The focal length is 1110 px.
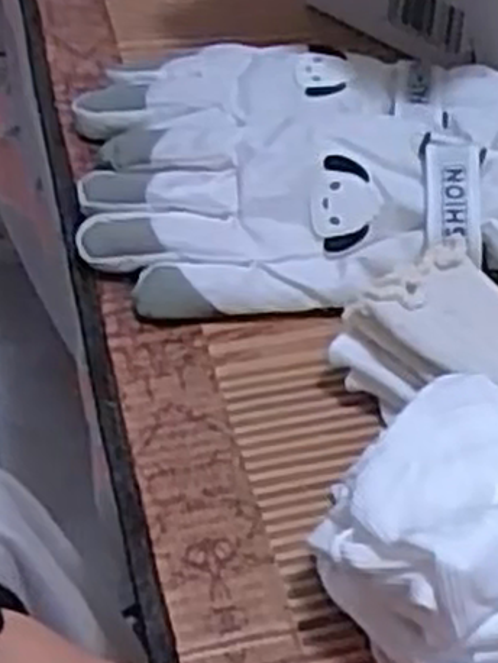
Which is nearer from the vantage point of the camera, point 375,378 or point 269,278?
point 375,378

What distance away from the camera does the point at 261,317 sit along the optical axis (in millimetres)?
525

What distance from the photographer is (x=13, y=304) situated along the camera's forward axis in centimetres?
123.1

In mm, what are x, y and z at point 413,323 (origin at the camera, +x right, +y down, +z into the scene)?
(70, -3, 470)

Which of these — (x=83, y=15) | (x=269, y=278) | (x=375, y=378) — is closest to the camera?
(x=375, y=378)

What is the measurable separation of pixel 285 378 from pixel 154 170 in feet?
0.426

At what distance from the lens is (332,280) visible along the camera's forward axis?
523 mm

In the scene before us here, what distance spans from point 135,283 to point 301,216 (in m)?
0.084

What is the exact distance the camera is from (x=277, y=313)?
1.726 ft

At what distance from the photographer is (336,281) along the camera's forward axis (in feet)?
1.711

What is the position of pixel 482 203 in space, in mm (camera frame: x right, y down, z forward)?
(109, -60, 510)

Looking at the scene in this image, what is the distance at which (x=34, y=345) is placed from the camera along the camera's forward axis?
4.105 feet

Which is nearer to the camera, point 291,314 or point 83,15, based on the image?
point 291,314

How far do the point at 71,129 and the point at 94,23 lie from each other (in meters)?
0.130

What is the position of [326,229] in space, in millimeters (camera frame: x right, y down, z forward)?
(37, -49, 529)

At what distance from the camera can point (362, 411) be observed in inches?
19.19

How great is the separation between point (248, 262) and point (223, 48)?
0.175m

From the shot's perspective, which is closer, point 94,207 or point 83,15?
point 94,207

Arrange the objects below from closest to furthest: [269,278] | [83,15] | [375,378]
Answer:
[375,378], [269,278], [83,15]

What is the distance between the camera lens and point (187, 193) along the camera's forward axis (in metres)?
0.549

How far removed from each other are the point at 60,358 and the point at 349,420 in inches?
31.14

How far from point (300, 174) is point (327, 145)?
0.78 inches

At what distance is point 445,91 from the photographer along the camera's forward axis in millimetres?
603
